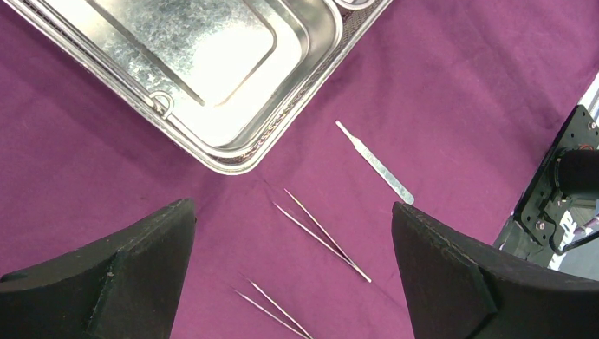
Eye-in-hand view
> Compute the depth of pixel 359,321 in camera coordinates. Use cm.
about 37.6cm
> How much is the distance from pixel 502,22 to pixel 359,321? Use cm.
about 39.1cm
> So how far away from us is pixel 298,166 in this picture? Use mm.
about 345mm
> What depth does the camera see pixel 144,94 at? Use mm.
about 233mm
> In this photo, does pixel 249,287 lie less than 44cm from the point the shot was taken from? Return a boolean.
true
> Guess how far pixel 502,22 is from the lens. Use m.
about 0.456m
